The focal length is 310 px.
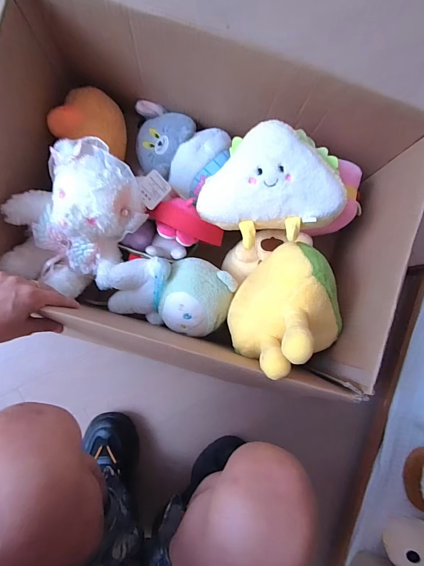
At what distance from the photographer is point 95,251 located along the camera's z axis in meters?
0.501

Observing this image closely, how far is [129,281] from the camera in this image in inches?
20.11

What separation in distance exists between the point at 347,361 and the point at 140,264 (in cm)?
37.5

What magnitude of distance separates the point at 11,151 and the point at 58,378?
43.0 centimetres

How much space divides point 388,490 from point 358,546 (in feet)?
0.437

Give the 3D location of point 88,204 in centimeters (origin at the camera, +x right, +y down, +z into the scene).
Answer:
(-17.3, -10.7, 44.4)

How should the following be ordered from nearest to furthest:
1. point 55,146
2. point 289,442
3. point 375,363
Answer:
point 375,363 < point 55,146 < point 289,442

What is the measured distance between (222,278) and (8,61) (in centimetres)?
41.9

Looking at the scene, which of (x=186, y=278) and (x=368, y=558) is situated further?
(x=368, y=558)

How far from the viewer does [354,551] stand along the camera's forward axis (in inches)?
23.17

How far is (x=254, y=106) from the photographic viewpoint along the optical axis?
0.553 metres

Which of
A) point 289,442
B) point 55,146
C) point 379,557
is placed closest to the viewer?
point 55,146

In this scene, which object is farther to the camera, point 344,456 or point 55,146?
point 344,456

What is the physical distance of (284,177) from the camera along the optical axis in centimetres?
45.8

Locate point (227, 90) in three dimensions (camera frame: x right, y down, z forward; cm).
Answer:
(2.5, -30.9, 54.0)

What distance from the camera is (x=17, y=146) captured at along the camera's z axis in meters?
0.508

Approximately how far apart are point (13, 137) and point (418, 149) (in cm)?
61.0

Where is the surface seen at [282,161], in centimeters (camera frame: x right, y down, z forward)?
(10.0, -16.9, 46.0)

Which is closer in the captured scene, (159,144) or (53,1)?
(53,1)

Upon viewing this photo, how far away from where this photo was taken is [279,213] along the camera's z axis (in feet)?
1.558

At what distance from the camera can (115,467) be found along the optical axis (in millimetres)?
542

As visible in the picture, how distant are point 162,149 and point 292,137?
0.800ft

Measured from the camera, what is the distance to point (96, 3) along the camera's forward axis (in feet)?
1.456
